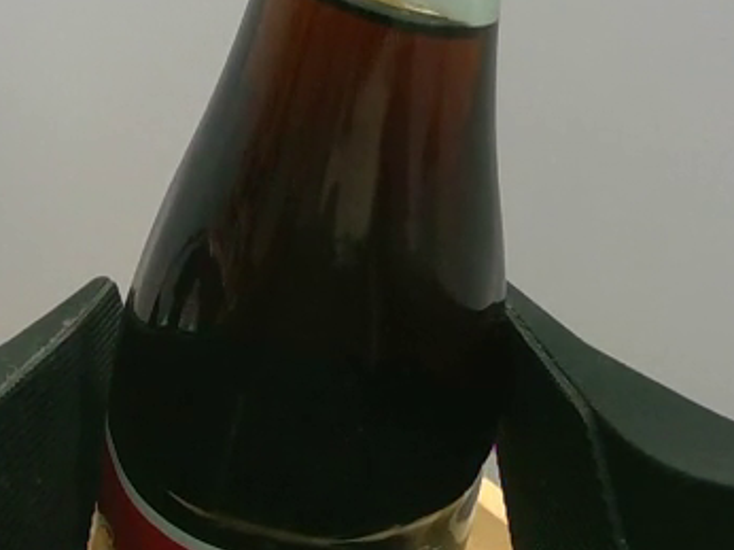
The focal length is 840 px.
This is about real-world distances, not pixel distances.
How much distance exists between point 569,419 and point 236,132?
0.051 metres

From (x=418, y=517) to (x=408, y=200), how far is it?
0.043 metres

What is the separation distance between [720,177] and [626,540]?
1.148ft

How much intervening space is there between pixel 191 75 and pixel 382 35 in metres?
0.494

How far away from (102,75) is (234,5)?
14.4 centimetres

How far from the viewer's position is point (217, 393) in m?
0.106

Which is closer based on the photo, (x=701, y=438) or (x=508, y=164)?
(x=701, y=438)

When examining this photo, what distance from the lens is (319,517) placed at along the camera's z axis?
0.358 ft

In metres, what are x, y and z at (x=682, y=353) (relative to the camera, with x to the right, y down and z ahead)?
(0.155, 0.038, 0.422)

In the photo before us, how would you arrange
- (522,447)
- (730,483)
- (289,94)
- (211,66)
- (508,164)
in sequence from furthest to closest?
(211,66) > (508,164) > (522,447) > (289,94) > (730,483)

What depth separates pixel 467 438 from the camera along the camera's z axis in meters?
0.116

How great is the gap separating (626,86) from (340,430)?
34.3cm

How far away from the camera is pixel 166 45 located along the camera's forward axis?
1.854ft

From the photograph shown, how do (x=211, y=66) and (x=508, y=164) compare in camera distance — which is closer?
(x=508, y=164)

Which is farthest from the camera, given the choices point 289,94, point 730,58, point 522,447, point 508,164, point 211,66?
point 211,66

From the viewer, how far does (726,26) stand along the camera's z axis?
1.217 ft

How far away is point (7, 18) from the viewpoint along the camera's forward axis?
658 mm

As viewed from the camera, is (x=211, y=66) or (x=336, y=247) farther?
(x=211, y=66)

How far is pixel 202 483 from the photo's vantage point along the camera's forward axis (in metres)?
0.109

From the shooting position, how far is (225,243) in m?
0.103

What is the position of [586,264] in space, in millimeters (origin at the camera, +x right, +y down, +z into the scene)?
(113, -6, 438)

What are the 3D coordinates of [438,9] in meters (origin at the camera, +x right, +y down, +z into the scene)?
(0.008, -0.030, 0.093)

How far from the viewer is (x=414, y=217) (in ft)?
0.333
